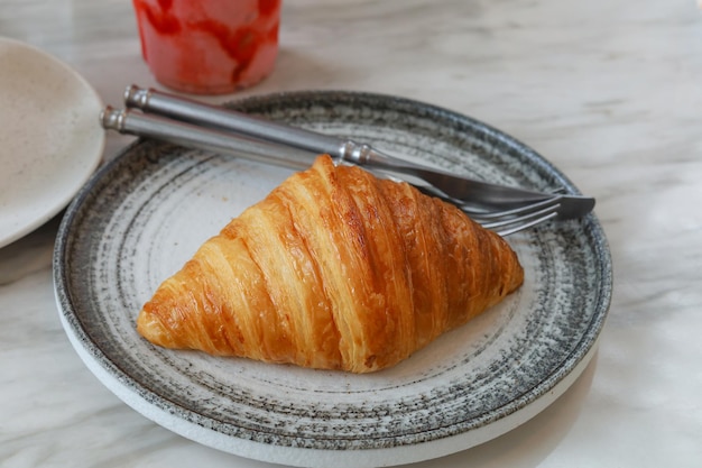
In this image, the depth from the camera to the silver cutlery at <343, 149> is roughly 0.583 metres.
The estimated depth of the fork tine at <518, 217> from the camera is 0.572 metres.
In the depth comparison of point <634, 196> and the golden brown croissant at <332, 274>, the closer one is the golden brown croissant at <332, 274>.
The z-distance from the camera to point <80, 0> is 0.748 metres.
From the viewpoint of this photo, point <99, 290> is 0.525 metres away.
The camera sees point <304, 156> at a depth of 0.583 metres.
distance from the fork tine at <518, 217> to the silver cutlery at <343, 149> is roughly 0.084 metres
